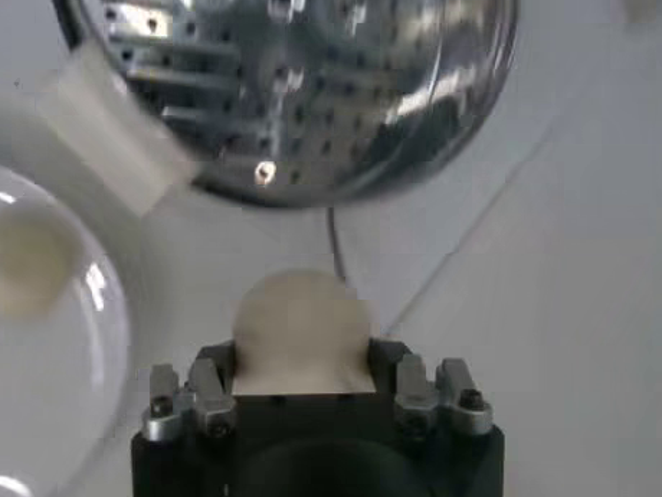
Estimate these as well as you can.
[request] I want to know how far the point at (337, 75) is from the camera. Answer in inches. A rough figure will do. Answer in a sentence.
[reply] The camera sees the point at (337, 75) at a depth of 14 inches.
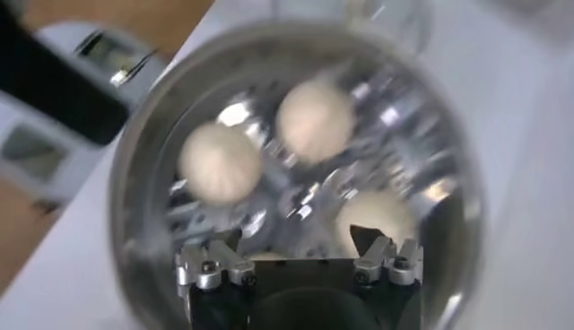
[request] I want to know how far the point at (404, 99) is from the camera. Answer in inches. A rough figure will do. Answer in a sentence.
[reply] The camera sees the point at (404, 99) at a depth of 11 inches.
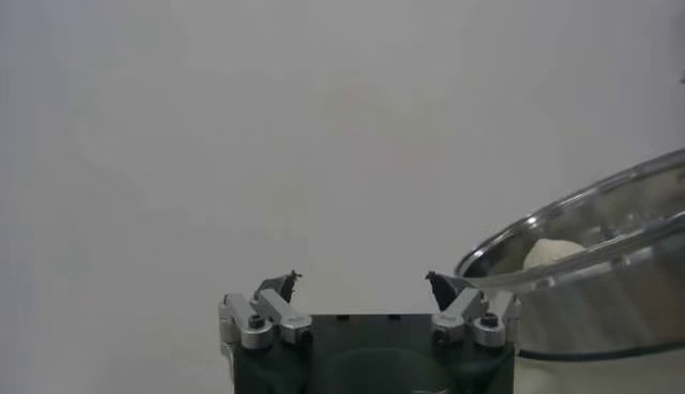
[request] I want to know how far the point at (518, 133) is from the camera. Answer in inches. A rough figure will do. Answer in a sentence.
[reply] The camera sees the point at (518, 133) at a depth of 29 inches.
